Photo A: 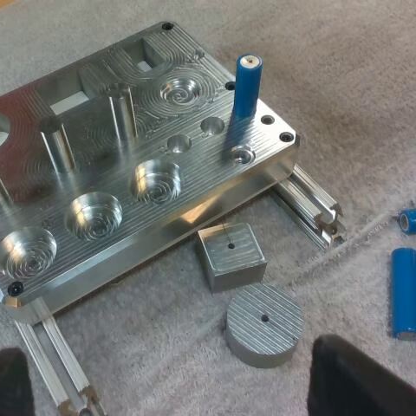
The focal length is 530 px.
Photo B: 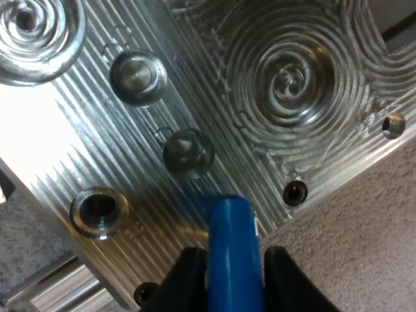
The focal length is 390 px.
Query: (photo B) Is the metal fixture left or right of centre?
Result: left
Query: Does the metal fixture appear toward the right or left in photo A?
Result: right
